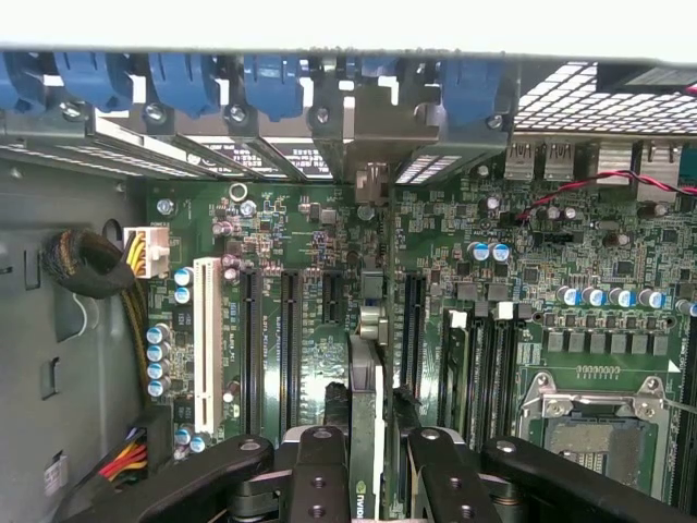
depth at the square silver processor socket (cm) ... 22
measured depth of the green motherboard @ (316,229) (cm) ... 21
the can @ (387,288) camera distance (cm) ... not in this picture
pixel of the white connector ... (203,327)
the short black connector @ (328,296) depth (cm) ... 21
